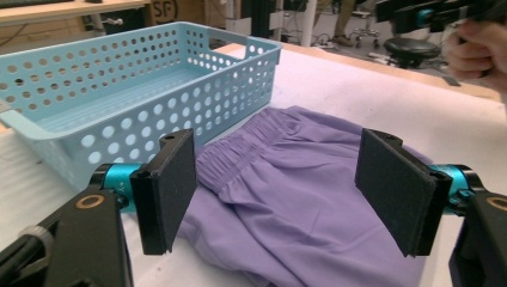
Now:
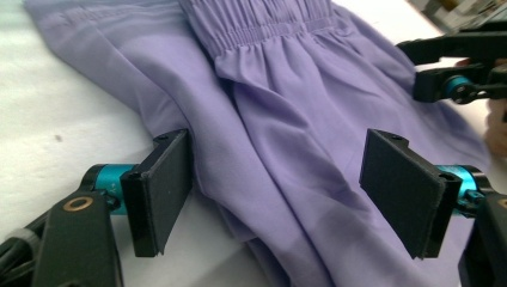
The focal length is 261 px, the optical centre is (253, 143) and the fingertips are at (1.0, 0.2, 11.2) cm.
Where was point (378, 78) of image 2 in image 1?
[327, 149]
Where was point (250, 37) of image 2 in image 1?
[232, 174]
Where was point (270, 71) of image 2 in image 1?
[249, 187]
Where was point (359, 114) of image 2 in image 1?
[317, 182]
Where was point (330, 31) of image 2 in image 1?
[283, 136]
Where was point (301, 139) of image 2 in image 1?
[272, 220]
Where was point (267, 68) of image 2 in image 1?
[247, 187]
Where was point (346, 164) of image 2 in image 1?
[313, 221]
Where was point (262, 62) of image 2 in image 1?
[243, 184]
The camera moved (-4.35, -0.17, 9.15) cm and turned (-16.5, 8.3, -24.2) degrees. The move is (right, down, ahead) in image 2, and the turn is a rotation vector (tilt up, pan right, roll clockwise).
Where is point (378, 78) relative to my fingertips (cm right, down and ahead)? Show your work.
Same point in image 1: (327, 149)
Lens distortion: small
Corrected for the turn = (327, 149) rotated by (16.5, -8.3, 24.2) degrees = (296, 98)
Shift in x = 296 - 378 = -82 px
Pixels from centre = 296 - 253 = 43 px
Depth = (focal length · move right - pixels from centre · move ahead) / shift = (261 · (-4.35) - 43 · 9.15) / (-82) = (-1135.35 - 393.45) / (-82) = -1528.8 / (-82) = 18.6 cm
Right of the camera = (x - centre x) · depth / focal length = (378 - 253) · 18.6 / 261 = 8.9 cm
Down from the camera = (y - centre y) · depth / focal length = (78 - 143) · 18.6 / 261 = -4.6 cm
From the fingertips = (right, down, depth) - fingertips = (8.9, -4.6, 18.6) - (1.0, 0.2, 11.2) = (7.9, -4.8, 7.4) cm
Is that point where the fingertips would close? no
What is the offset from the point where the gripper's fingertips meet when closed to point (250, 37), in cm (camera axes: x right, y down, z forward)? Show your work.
Same point in image 1: (232, 174)
Lens distortion: small
Corrected for the turn = (232, 174) rotated by (16.5, -8.3, 24.2) degrees = (198, 80)
Shift in x = 198 - 250 = -52 px
Pixels from centre = 198 - 253 = -55 px
Depth = (focal length · move right - pixels from centre · move ahead) / shift = (261 · (-4.35) - (-55) · 9.15) / (-52) = (-1135.35 - (-503.25)) / (-52) = -632.1 / (-52) = 12.2 cm
Right of the camera = (x - centre x) · depth / focal length = (250 - 253) · 12.2 / 261 = -0.1 cm
Down from the camera = (y - centre y) · depth / focal length = (37 - 143) · 12.2 / 261 = -5.0 cm
From the fingertips = (right, down, depth) - fingertips = (-0.1, -5.0, 12.2) - (1.0, 0.2, 11.2) = (-1.1, -5.2, 1.0) cm
Is that point where the fingertips would close? no
